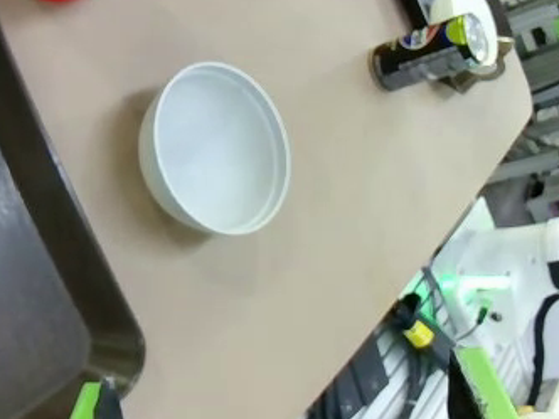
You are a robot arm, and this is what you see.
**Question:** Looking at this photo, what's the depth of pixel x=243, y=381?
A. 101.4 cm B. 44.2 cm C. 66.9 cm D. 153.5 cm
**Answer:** B.

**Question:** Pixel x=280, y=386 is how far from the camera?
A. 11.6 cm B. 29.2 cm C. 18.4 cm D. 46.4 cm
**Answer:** D.

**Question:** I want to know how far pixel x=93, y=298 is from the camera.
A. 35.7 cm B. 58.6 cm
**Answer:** A.

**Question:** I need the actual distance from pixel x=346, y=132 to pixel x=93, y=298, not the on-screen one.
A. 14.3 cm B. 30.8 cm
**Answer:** B.

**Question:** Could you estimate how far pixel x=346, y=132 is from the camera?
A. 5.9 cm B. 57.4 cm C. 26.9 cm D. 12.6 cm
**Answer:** B.

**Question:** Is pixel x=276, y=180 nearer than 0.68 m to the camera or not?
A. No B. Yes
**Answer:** B.

